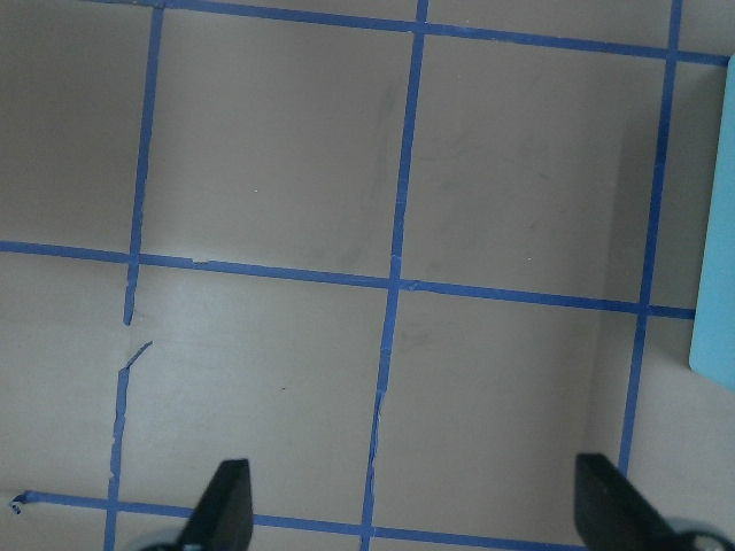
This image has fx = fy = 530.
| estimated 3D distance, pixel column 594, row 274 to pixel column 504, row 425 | 16.6 centimetres |
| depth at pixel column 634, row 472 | 50.9 centimetres |
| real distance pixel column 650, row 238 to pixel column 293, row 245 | 33.7 centimetres |
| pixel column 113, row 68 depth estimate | 49.4 centimetres |
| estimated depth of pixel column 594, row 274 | 50.2 centimetres |
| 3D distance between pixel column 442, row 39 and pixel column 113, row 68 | 30.8 centimetres |
